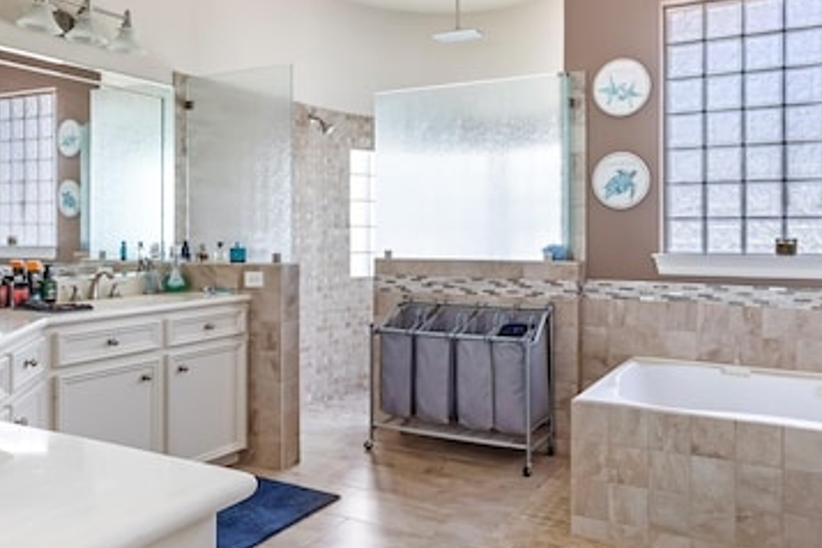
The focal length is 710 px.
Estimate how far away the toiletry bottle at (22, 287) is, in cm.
313.2
